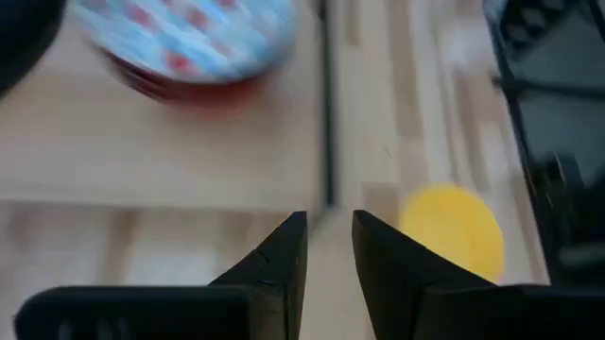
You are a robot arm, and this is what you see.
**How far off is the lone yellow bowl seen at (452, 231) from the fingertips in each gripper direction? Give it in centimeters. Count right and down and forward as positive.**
[16.8, 13.8, 22.7]

